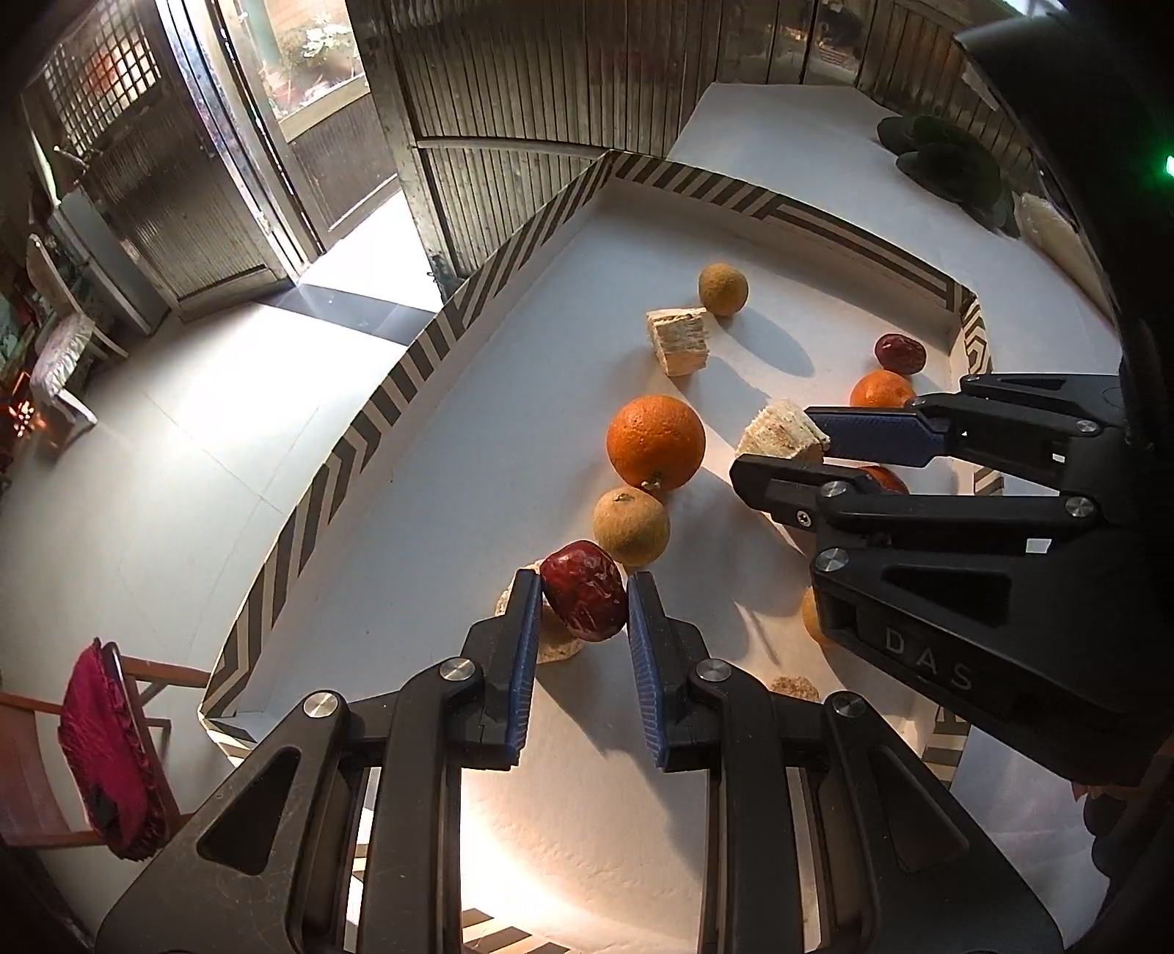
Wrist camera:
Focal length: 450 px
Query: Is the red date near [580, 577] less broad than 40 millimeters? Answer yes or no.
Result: yes
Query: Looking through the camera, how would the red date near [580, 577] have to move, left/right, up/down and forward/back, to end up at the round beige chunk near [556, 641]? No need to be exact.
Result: 7 millimeters left, 20 millimeters down, 8 millimeters forward
